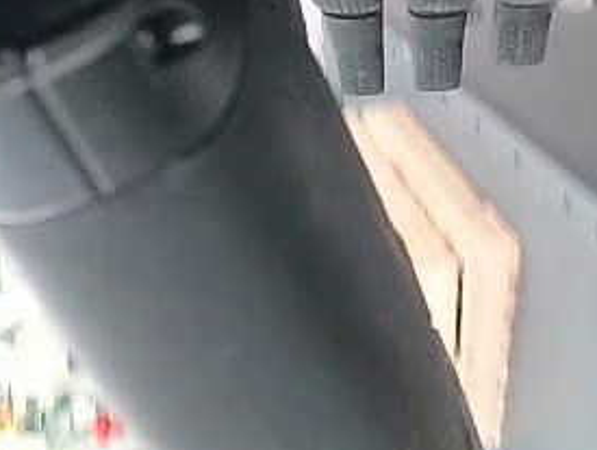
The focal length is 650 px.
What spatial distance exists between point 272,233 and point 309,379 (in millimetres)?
16

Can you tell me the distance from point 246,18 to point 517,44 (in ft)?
0.372

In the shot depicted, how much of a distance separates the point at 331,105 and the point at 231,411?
0.031 m

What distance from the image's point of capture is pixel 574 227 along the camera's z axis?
54.8 cm

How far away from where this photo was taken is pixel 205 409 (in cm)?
6.4

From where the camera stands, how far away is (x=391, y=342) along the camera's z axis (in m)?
0.068

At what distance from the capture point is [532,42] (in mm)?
147

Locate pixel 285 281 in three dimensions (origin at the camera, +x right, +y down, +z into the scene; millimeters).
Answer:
(-1, 5, 60)

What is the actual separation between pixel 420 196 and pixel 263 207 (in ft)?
2.271

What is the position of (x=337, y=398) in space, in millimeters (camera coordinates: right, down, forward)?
(4, 17, 66)

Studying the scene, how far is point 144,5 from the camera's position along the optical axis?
47 millimetres

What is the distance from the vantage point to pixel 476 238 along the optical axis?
2.200 feet

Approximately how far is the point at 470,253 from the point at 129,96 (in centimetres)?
63.9

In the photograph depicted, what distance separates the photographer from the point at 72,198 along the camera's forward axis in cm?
5.2

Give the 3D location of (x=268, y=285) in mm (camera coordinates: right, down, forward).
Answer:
(-3, 5, 59)

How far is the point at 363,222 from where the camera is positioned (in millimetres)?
66

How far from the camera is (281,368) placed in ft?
0.207
